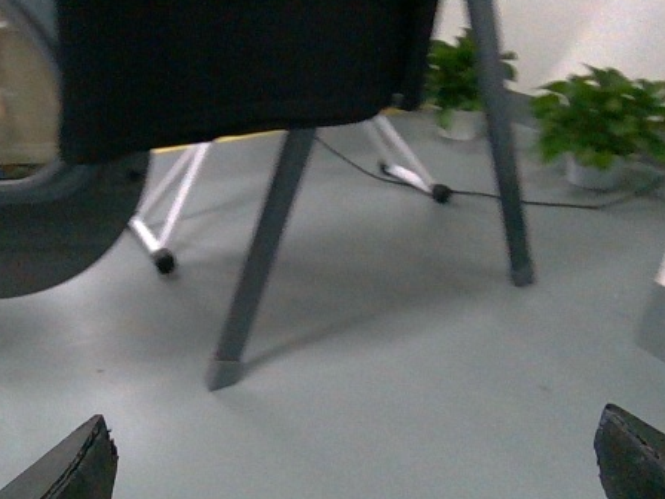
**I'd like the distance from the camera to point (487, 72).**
The camera is 94.9 centimeters from point (487, 72).

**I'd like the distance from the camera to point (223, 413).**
The camera is 86.1 centimeters from point (223, 413).

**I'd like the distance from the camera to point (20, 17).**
The camera is 47.9 centimeters from point (20, 17).

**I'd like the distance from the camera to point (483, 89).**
The camera is 97.2 centimeters from point (483, 89).

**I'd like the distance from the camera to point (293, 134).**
The camera is 70.4 centimeters from point (293, 134).

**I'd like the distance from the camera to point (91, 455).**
The camera is 8.5 centimeters from point (91, 455).

